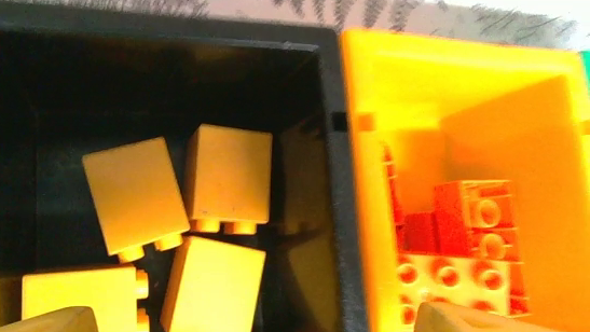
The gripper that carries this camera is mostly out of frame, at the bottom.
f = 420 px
Q1. vertical distance from gripper axis to the black bin seen at (46,85) (gripper frame), in inches?
A1. 1.3 up

Q2. The black bin seen at (46,85) is to the right of the end effector, true? True or false?
A2. false

Q3. How far ahead, along the approach direction, is the black bin seen at (46,85) from the gripper fingers, in inches? Digits only.
A3. 3.3

